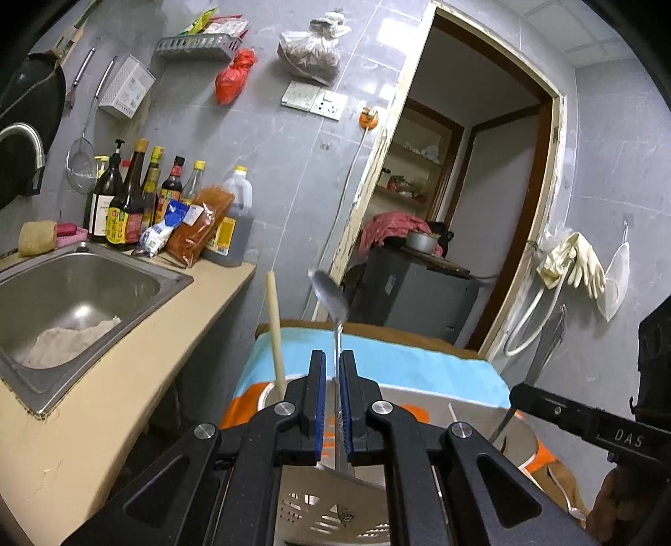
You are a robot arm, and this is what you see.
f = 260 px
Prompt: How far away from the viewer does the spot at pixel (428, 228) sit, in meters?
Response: 1.69 m

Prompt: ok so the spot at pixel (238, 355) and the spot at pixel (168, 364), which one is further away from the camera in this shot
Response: the spot at pixel (238, 355)

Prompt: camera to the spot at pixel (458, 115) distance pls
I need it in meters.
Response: 1.63 m

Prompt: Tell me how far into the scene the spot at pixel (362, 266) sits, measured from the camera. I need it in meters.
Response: 1.70 m

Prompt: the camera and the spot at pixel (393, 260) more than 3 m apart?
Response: no

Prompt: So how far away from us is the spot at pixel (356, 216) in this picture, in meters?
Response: 0.71 m

